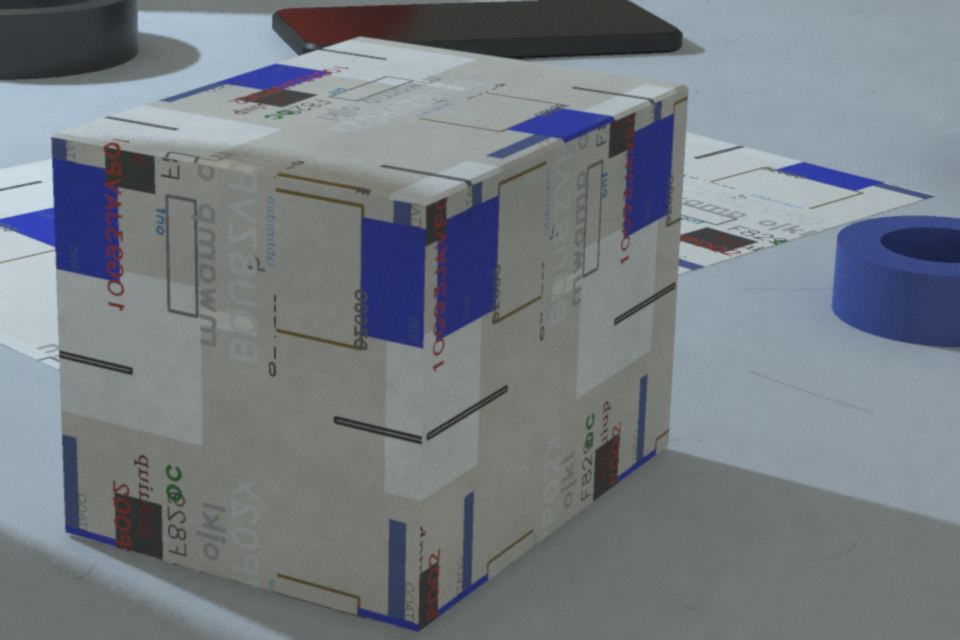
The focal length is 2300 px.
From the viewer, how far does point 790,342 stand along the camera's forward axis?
586 millimetres

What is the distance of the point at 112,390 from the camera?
0.446 metres

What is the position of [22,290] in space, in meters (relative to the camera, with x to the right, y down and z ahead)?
(-0.121, -0.008, 0.609)

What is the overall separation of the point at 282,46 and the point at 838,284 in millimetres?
359

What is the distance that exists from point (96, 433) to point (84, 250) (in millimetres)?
37

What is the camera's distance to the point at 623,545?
466 mm

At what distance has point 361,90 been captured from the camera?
475 millimetres

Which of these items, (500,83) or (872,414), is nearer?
(500,83)

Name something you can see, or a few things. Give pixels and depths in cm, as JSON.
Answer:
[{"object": "phone", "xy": [488, 27], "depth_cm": 90.8}]

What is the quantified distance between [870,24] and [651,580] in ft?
1.864

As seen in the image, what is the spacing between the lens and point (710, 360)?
572mm

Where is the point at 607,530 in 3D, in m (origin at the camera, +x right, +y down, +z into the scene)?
(0.026, 0.043, 0.473)

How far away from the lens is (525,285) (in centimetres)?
43.8

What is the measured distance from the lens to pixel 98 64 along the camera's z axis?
85.4 cm

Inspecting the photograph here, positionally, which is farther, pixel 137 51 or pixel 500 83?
pixel 137 51

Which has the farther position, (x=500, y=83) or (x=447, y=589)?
(x=500, y=83)

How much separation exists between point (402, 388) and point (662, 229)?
10.0cm

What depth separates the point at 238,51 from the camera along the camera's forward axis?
0.893 meters
